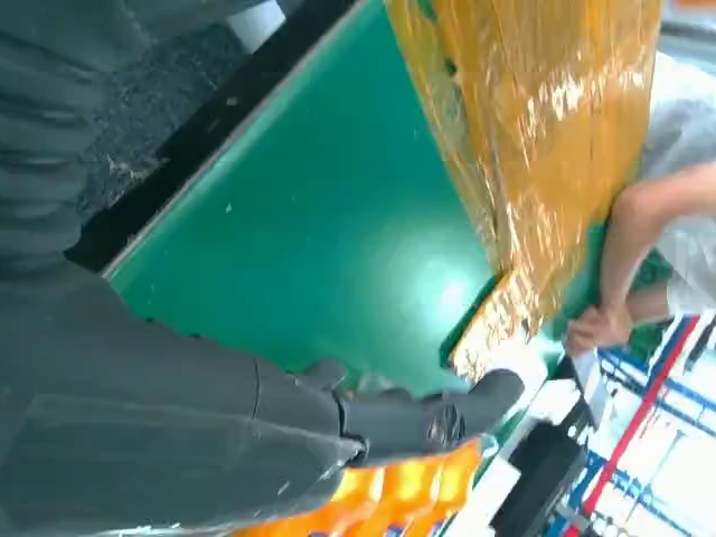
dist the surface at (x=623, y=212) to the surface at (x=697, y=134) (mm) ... 175
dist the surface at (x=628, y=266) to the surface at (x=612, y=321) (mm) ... 135
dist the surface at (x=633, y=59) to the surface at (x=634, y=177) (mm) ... 296
